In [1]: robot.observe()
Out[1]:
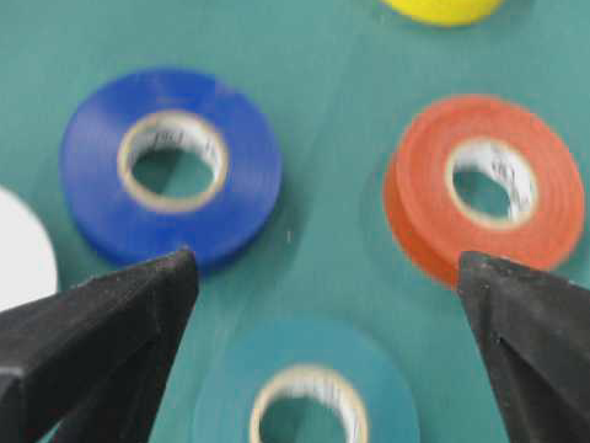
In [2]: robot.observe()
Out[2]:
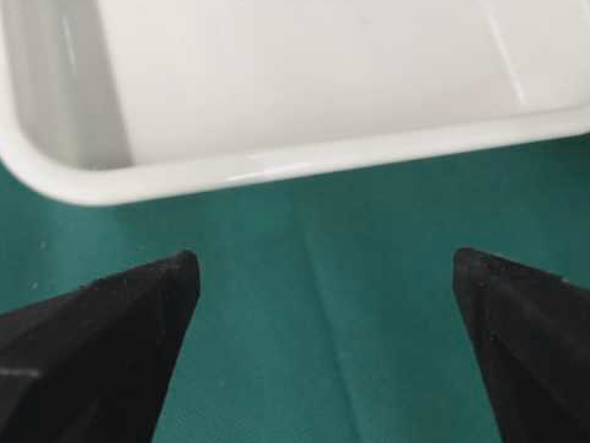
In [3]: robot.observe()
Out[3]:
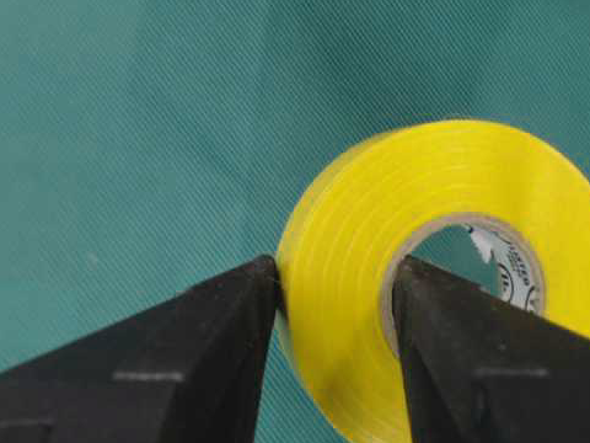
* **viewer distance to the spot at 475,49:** 256 millimeters
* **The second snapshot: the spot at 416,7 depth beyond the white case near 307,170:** 79 millimeters
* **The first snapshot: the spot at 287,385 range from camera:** 255 millimeters
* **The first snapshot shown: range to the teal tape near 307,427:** 262 millimeters
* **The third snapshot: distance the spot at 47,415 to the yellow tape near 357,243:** 71 millimeters
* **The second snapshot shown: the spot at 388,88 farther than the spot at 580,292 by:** 199 millimeters
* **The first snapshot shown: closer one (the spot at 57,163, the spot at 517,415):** the spot at 517,415
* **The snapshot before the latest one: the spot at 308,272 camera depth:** 285 millimeters
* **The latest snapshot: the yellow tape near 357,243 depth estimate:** 139 millimeters
